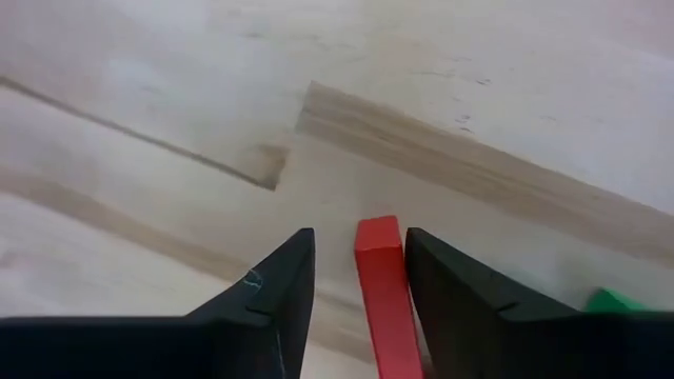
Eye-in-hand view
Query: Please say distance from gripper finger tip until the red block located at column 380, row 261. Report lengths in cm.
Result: 0.7
